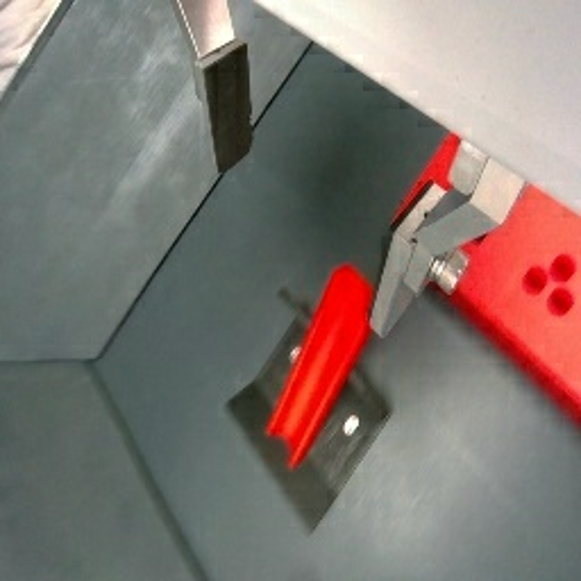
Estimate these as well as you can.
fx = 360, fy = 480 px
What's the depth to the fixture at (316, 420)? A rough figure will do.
Approximately 30 cm.
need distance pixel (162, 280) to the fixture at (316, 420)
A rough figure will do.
Approximately 25 cm.
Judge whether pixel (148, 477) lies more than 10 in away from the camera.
Yes.
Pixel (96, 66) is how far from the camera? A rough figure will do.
Approximately 38 cm.
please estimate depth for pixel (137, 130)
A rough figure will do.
Approximately 41 cm.
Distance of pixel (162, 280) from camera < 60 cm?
Yes.
